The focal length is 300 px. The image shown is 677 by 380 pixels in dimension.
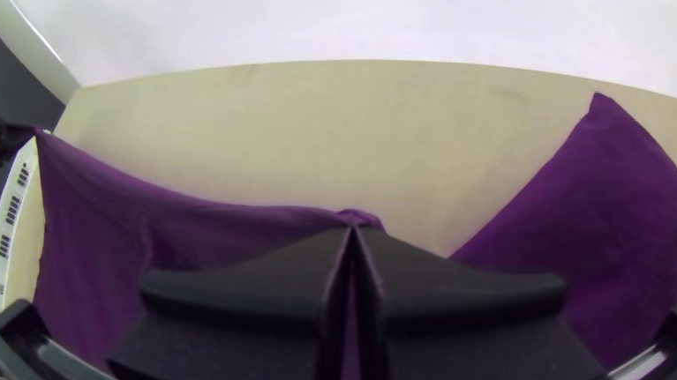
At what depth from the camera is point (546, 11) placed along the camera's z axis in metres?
0.269

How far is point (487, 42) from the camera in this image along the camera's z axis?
350 mm

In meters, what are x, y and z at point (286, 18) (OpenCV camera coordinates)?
(-0.083, -0.257, 0.401)

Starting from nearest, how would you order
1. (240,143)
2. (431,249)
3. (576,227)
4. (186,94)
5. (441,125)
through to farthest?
(576,227), (431,249), (441,125), (240,143), (186,94)

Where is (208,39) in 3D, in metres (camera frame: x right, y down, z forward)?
(-0.246, -0.270, 0.474)

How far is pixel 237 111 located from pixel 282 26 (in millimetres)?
193

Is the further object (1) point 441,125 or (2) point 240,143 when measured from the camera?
(2) point 240,143

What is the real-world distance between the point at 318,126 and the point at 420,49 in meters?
0.230

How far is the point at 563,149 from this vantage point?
0.163 m

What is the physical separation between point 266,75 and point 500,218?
294 millimetres

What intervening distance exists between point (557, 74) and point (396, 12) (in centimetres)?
22.5

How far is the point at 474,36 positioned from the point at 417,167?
249mm

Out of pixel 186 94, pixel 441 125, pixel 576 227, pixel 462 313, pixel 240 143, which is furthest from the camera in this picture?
pixel 186 94

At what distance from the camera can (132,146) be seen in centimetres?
35.3

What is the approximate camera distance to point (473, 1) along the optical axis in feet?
0.980

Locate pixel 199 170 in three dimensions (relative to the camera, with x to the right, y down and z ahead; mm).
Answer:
(-149, -17, 303)

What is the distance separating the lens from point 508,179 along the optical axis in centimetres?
22.2

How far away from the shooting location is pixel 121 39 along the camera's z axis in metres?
0.506

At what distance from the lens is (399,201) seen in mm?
240

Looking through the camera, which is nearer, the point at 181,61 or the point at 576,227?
the point at 576,227

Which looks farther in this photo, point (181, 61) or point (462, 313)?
point (181, 61)

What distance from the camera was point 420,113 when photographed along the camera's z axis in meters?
0.266

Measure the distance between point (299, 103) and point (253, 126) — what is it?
55 mm
